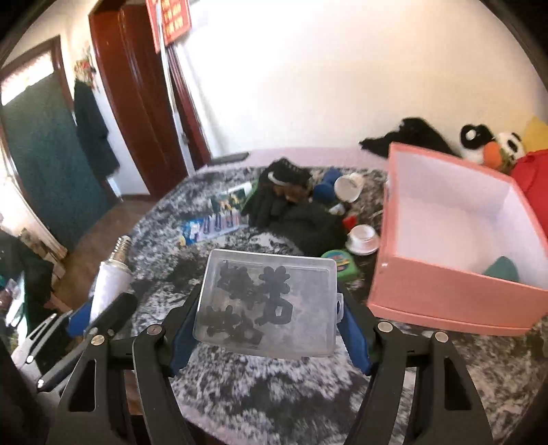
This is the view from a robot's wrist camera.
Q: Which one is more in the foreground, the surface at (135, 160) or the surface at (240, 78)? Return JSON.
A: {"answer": "surface at (240, 78)"}
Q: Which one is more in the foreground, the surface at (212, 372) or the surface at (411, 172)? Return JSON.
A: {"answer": "surface at (212, 372)"}
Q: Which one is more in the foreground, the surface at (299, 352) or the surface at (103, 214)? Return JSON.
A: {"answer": "surface at (299, 352)"}
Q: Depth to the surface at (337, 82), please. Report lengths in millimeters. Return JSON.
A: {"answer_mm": 583}
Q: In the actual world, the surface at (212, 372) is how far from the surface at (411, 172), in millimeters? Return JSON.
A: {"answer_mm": 512}
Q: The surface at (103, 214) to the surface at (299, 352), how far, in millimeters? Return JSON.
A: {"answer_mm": 2723}
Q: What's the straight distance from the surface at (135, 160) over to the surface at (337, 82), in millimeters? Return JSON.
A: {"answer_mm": 1673}
